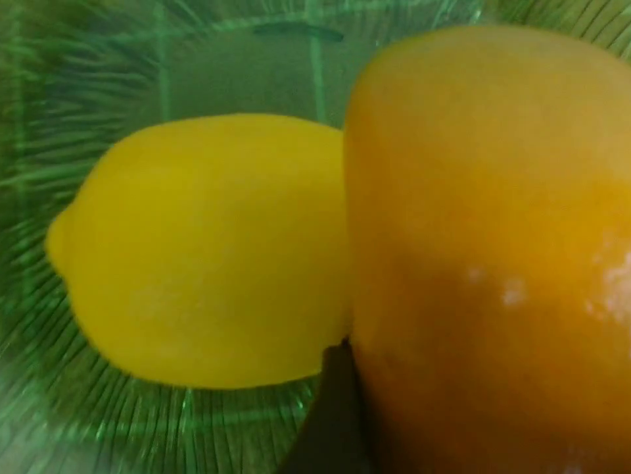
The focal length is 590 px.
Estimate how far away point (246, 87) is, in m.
0.194
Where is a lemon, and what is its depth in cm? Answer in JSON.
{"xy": [204, 250], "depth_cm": 13.0}
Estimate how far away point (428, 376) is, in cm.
8.7
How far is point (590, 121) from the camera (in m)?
0.083
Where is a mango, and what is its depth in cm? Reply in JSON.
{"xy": [520, 250], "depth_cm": 8.0}
